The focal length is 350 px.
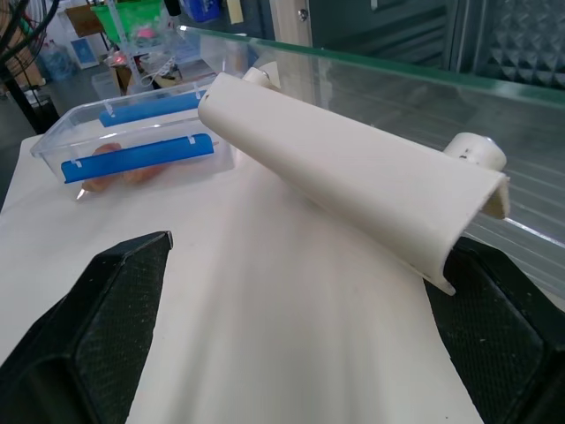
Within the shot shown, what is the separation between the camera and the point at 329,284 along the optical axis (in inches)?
8.92

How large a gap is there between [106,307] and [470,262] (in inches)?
2.87

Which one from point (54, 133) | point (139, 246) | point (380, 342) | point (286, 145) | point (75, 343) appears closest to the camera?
point (75, 343)

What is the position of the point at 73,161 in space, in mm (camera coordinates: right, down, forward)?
(-197, -48, 337)

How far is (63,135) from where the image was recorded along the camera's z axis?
0.389m

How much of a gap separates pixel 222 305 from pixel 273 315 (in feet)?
0.117

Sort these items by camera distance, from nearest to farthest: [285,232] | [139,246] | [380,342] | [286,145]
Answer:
[139,246], [286,145], [380,342], [285,232]

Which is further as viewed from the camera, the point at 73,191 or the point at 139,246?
the point at 73,191

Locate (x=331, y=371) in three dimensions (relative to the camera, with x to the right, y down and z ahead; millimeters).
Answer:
(29, 85, 182)

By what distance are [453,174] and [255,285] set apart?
180 mm

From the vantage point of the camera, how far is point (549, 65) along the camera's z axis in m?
0.289

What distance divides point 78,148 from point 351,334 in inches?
11.79

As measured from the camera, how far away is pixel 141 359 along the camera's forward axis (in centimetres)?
7.8

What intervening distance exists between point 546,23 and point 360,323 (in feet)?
0.933

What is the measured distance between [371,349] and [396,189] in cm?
13.6

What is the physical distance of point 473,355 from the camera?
0.071m

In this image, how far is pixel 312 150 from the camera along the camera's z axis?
0.102 meters

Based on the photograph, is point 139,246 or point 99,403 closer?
point 99,403

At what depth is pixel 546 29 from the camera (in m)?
0.280

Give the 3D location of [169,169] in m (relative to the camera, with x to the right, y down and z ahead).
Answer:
(-0.122, -0.047, 0.399)

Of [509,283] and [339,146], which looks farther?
[339,146]

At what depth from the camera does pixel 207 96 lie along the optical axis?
14.6cm

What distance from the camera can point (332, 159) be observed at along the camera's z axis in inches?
3.78
